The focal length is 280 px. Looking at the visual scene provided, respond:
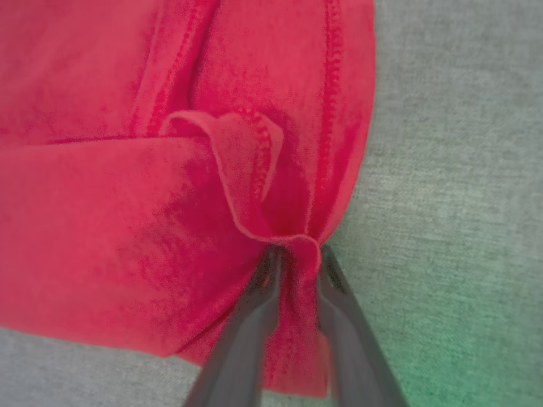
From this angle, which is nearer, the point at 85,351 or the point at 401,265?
the point at 401,265

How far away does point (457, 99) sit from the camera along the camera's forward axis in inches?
3.23

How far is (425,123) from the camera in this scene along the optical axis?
0.277 ft

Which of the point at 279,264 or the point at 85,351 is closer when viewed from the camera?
the point at 279,264

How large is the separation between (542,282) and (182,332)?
116 mm

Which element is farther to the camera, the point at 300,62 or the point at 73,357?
the point at 73,357

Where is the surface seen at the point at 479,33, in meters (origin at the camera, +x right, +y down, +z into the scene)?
(0.066, -0.055, 0.081)

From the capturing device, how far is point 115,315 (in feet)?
0.34

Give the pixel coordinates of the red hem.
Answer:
[102,214]

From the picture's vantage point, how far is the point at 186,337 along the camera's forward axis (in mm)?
99

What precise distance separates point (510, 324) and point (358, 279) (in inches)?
1.84

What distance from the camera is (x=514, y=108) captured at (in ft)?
0.26

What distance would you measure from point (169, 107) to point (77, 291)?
0.246 feet

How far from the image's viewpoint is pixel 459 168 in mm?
81

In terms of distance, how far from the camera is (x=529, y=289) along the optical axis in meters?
0.07

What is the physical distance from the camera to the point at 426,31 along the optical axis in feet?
0.28

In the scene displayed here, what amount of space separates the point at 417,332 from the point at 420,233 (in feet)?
0.10

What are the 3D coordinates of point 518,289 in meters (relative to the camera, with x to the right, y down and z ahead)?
(0.074, 0.026, 0.076)
